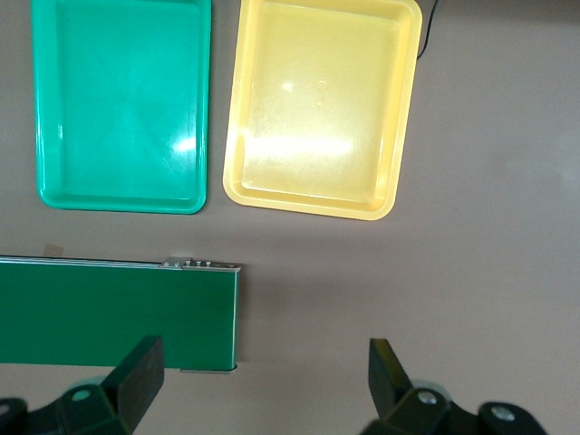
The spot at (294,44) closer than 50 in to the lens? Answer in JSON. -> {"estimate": true}
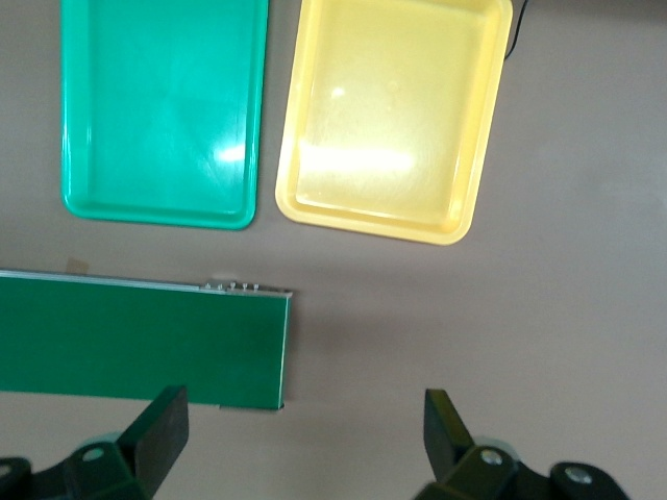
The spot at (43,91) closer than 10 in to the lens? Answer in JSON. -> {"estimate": false}
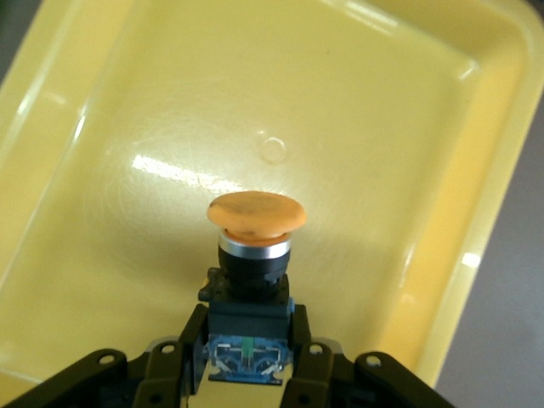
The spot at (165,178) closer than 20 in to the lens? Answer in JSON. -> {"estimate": true}
